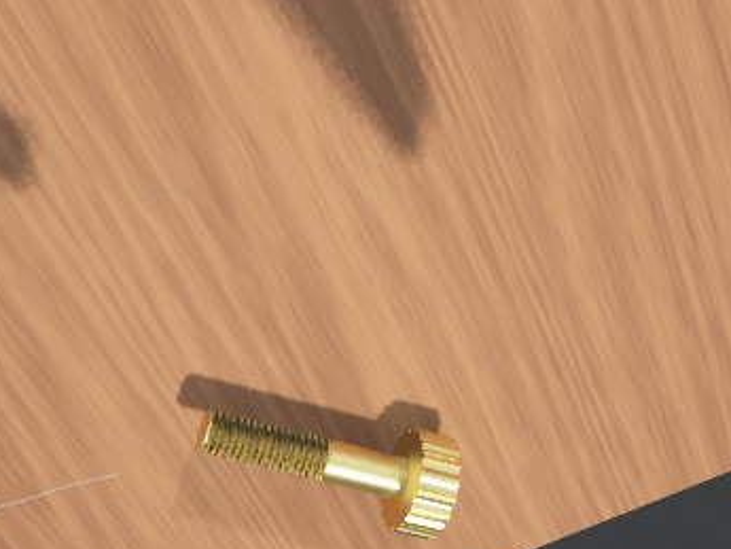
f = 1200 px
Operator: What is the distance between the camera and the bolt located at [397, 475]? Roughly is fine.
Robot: 218 millimetres
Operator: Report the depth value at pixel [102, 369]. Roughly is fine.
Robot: 215 millimetres
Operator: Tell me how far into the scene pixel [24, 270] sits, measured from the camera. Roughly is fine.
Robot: 203 millimetres
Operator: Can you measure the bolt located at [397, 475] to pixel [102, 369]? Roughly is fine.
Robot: 56 millimetres
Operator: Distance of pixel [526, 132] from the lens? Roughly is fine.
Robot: 199 millimetres
